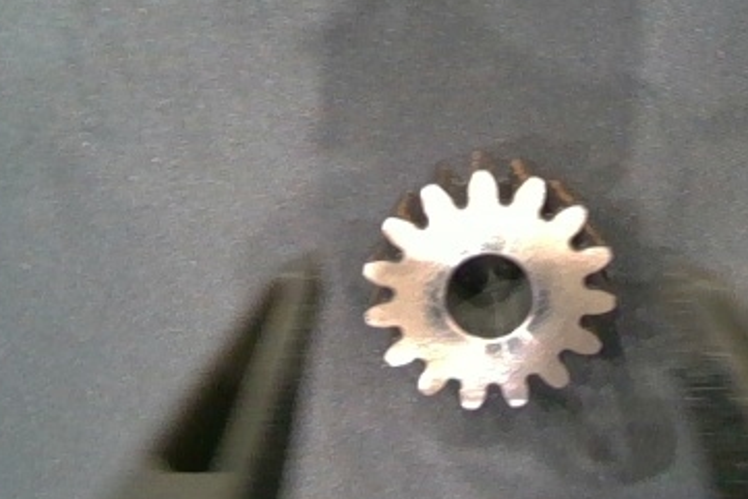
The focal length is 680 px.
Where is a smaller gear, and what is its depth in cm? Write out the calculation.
Position in the image: (492, 307)
Edges: (438, 185), (531, 372)
Span in the image = sqrt((531 - 438)^2 + (372 - 185)^2) = 209 px
Physical span: about 3.8 cm
Depth = focal length * physical span / span in the image = 680 * 3.8 / 209 = 12.4 cm
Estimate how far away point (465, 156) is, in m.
0.131
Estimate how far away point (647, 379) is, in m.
0.146
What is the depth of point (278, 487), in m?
0.087
